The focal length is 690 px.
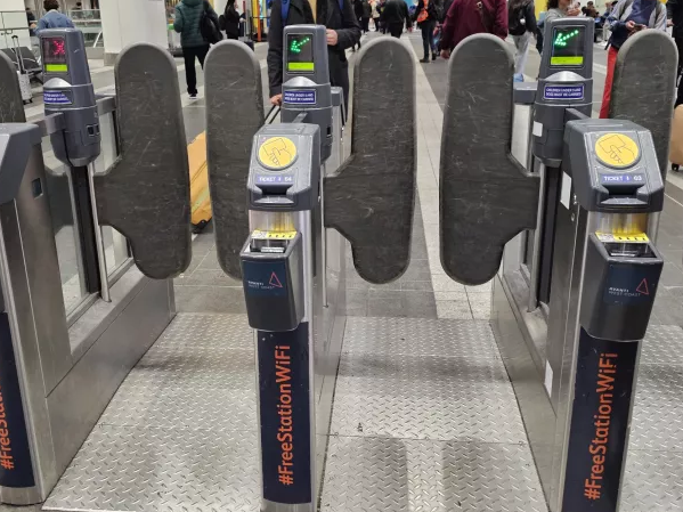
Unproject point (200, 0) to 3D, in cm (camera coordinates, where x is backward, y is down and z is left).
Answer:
(-860, -324, 179)

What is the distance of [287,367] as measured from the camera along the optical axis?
75.5 inches

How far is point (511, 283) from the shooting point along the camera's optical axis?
9.70 ft

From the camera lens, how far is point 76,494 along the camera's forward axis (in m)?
2.15

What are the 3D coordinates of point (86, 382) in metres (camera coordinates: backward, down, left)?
(-2.43, 0.45, 0.91)

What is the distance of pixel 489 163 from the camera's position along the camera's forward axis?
106 inches

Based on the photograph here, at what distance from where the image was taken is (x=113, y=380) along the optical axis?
8.82 ft

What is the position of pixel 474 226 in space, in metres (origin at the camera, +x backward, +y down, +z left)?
(-2.80, -0.12, -0.53)

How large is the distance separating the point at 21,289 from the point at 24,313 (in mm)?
74

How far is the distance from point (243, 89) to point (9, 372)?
1474 mm

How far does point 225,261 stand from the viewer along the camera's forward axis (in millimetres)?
3196

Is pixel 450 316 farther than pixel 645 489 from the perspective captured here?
Yes

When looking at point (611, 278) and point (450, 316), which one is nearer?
point (611, 278)

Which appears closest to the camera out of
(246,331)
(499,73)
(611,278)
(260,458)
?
(611,278)

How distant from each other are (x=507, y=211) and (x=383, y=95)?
0.66m

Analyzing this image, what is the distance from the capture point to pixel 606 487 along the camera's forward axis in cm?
196

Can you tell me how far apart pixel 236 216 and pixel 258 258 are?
1469mm

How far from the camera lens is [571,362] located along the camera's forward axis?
6.21 ft

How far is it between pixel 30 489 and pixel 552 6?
672 centimetres

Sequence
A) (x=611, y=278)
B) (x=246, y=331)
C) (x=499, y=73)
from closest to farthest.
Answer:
(x=611, y=278), (x=499, y=73), (x=246, y=331)

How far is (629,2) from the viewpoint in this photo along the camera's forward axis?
6.62 meters

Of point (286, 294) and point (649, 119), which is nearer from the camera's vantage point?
point (286, 294)

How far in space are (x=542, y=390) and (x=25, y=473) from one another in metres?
1.62
